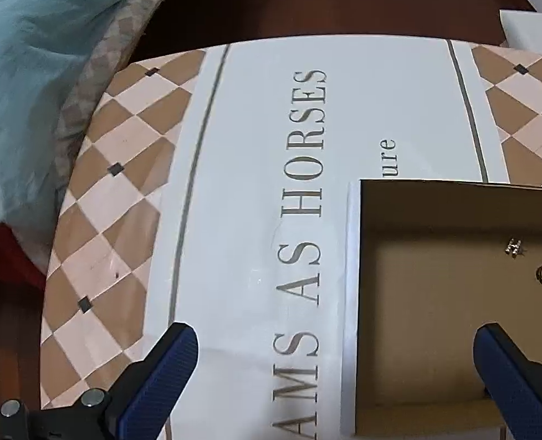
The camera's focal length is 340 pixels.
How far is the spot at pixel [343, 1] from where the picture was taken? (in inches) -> ~39.1 in.
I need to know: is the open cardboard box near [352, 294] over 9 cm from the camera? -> Yes.
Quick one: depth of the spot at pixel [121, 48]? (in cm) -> ~42.8 cm.
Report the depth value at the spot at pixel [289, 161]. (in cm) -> ~25.3 cm.
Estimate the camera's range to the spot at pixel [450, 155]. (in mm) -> ~230 mm.
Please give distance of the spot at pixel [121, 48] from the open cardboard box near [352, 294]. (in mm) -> ~485 mm.
